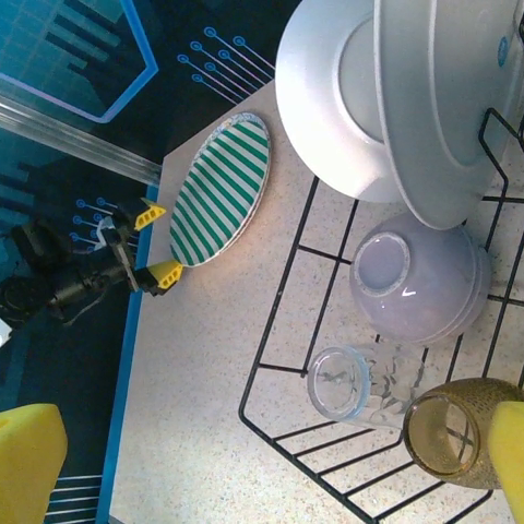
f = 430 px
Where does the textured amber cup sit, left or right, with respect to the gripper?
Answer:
Right, judging by the image.
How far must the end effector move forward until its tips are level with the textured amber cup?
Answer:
5.3 in along the approach axis.
